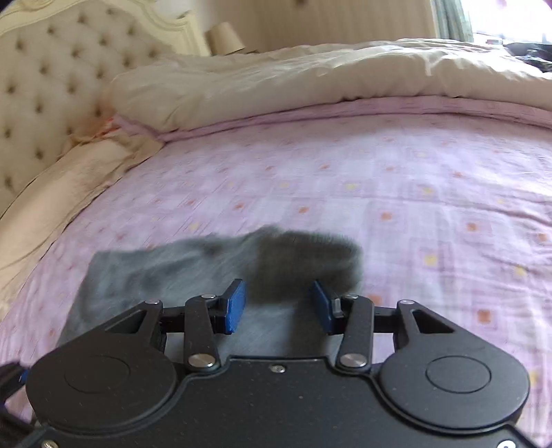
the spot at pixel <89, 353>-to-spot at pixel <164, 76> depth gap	59 cm
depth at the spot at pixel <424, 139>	30 cm
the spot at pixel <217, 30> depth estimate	126 cm
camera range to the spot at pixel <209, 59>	82 cm
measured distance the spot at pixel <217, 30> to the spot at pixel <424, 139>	160 cm
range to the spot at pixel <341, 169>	29 cm
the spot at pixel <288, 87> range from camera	43 cm
